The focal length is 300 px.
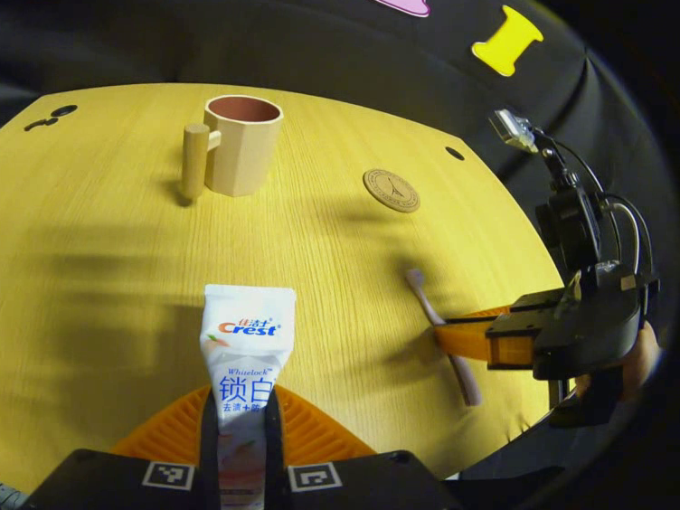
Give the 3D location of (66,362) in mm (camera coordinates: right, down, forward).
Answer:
(-191, 93, 126)

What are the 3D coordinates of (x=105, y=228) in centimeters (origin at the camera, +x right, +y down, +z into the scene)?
(-21.3, -3.2, 20.2)

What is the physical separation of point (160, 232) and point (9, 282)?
164 mm

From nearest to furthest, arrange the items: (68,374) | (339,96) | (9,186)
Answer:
(68,374) → (9,186) → (339,96)

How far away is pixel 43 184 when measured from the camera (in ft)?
0.63

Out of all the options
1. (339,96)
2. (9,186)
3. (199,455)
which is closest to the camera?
(199,455)

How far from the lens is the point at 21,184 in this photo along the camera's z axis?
175 mm

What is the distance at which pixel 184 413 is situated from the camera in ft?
0.31

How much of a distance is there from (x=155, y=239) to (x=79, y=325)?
0.11m

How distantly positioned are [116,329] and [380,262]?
26.2cm

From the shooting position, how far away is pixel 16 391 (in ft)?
0.28

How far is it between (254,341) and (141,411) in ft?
0.39

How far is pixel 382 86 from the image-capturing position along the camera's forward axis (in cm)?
54.8

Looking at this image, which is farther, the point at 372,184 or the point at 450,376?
the point at 372,184

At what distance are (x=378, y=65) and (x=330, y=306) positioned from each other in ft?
1.83

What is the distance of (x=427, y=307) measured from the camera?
30.1 centimetres

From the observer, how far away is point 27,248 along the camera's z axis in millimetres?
150

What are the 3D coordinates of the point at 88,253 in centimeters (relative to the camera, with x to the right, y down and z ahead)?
(-21.5, -0.4, 18.2)

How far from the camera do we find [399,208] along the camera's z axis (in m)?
0.39

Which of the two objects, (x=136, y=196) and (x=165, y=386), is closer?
(x=165, y=386)

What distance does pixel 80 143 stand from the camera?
247 mm

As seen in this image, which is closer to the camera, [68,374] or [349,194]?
[68,374]

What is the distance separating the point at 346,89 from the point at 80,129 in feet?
1.72
